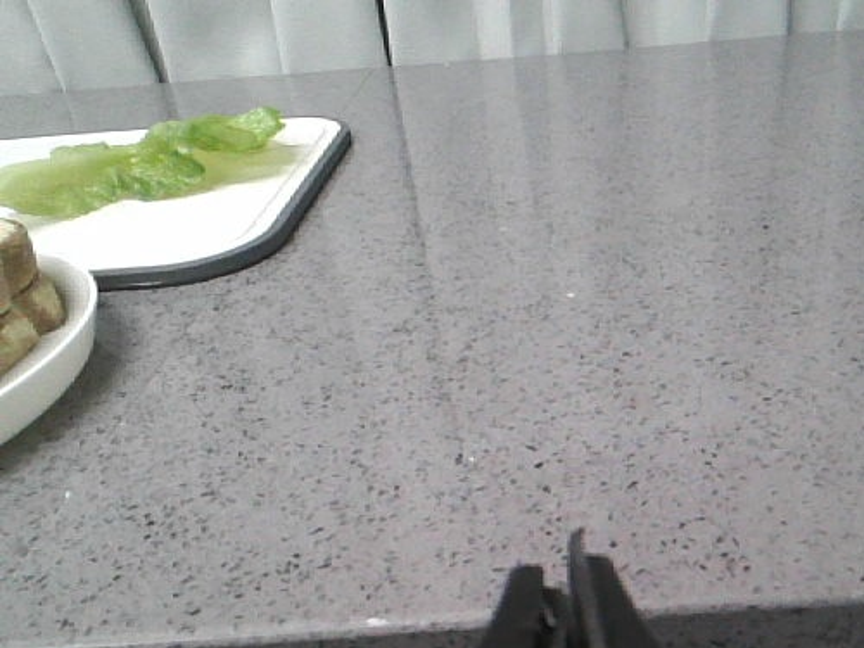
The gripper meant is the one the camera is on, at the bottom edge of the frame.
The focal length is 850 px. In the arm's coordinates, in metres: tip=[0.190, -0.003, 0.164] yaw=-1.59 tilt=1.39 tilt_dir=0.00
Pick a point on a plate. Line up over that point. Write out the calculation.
Plate: pixel (38, 370)
Where the gripper would land: below the image
Offset right in the image ≈ -0.167 m
Offset up in the image ≈ 0.152 m
Image right, in the arm's axes = (cos(yaw), sin(yaw)) = (cos(-1.59), sin(-1.59)) = (-0.019, -1.000)
Image up, in the arm's axes = (-sin(yaw), cos(yaw)) = (1.000, -0.019)
Move = offset right × image right + offset up × image up = -0.167 × (-0.019, -1.000) + 0.152 × (1.000, -0.019) = (0.155, 0.164) m
New position = tip + move = (0.190, -0.003) + (0.155, 0.164) = (0.345, 0.161) m
Distance to move = √(0.155² + 0.164²) = 0.226 m
Lined up before moving (within 0.02 m)? 0.226 ≥ 0.02, so no
